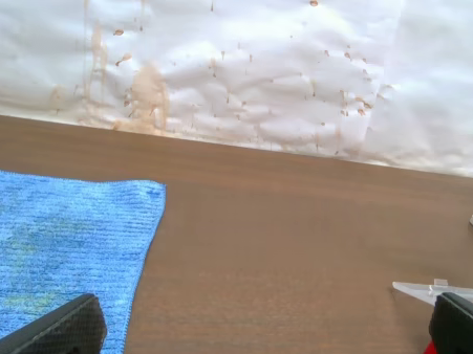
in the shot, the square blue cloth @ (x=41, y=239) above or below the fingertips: above
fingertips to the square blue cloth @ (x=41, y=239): 12.7 inches
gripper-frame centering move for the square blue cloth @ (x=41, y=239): left: 9.0 inches, down: 4.7 inches
